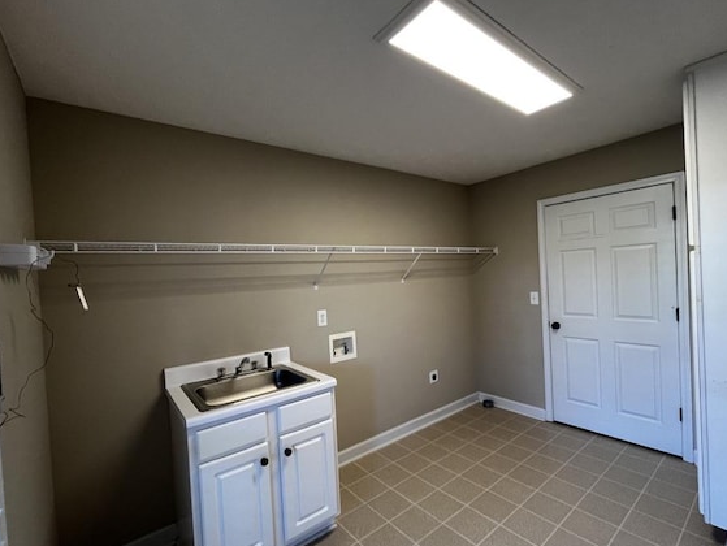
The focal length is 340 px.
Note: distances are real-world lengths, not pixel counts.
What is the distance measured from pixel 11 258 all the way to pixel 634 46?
2.49 metres

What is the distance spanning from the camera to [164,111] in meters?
1.86

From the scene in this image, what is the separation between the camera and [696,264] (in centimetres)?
164

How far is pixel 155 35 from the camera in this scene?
52.2 inches

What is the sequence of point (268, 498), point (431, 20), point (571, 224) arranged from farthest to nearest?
1. point (571, 224)
2. point (268, 498)
3. point (431, 20)

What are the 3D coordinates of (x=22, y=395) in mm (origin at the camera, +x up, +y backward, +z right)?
(-442, -1219, -1216)

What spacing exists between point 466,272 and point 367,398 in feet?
5.65

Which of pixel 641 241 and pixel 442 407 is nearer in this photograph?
pixel 641 241

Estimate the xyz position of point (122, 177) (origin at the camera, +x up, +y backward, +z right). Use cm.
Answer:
(51, -187, -129)

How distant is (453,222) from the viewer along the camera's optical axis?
11.5ft

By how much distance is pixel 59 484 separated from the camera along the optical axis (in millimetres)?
1629

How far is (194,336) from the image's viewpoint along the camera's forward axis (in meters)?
2.01

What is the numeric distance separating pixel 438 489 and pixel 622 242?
2.30 metres

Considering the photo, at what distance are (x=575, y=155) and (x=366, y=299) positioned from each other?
2130mm

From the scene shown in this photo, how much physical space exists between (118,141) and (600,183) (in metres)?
3.32

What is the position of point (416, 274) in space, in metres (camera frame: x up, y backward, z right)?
(-0.03, -3.16, 0.50)

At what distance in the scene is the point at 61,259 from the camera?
1.69 meters

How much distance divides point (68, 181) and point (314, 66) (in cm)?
134

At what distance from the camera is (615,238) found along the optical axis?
265 centimetres

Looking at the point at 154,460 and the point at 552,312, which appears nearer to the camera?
the point at 154,460

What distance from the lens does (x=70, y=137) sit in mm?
1744

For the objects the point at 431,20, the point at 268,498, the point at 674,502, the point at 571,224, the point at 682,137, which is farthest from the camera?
the point at 571,224

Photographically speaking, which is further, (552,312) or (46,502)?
(552,312)
